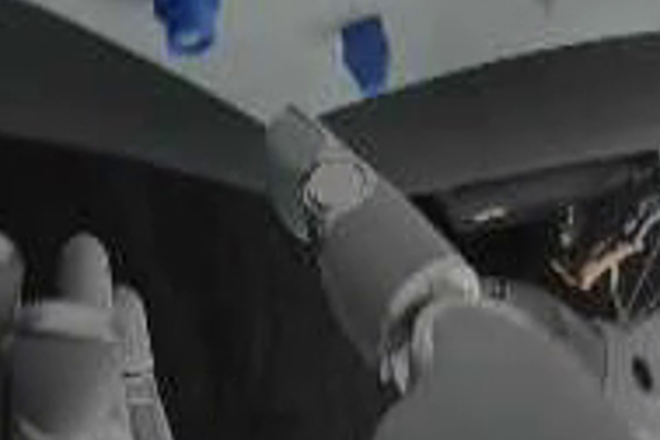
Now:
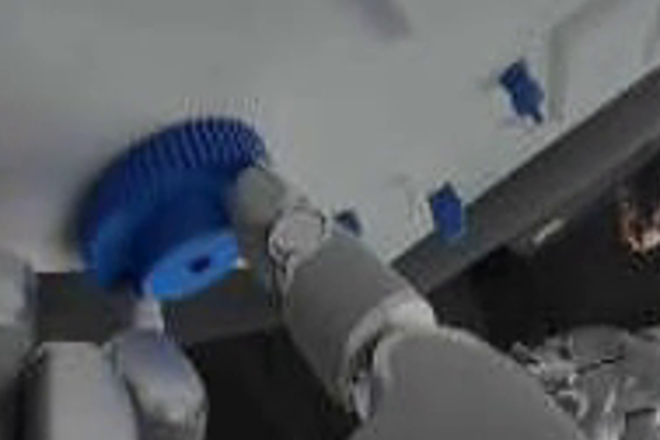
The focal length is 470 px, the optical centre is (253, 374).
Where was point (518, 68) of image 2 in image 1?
out of view
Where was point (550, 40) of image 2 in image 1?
out of view
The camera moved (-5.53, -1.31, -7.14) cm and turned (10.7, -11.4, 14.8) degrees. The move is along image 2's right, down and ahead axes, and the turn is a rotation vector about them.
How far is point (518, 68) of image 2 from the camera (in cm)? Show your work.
Match in image 1: out of view, so can't triangulate
Depth by eye ≈ 15.4 cm
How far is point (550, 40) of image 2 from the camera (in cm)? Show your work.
Match in image 1: out of view, so can't triangulate
Depth by eye ≈ 14.6 cm
